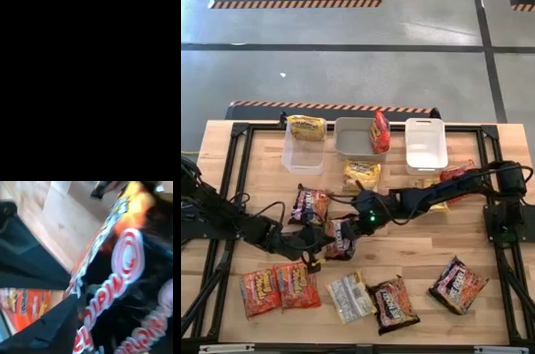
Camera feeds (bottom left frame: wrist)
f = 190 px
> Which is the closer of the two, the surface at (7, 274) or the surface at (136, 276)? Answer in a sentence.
The surface at (136, 276) is the nearer one.
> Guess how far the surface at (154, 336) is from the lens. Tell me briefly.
Looks like 7.1 cm.
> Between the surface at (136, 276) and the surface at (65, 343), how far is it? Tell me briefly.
Estimated: 4.2 cm.
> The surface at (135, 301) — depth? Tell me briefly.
Depth: 6.9 cm.
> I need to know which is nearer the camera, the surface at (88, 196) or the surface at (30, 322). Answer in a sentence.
The surface at (88, 196) is nearer the lens.
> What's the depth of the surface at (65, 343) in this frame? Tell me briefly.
Maybe 7.9 cm.
